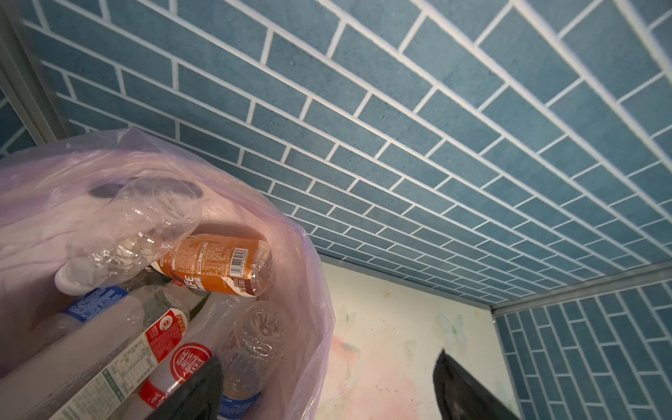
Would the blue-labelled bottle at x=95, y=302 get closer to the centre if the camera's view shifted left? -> yes
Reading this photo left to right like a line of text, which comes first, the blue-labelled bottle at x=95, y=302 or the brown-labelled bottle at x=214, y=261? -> the blue-labelled bottle
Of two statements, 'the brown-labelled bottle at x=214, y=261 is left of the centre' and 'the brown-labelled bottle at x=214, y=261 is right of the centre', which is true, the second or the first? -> the first
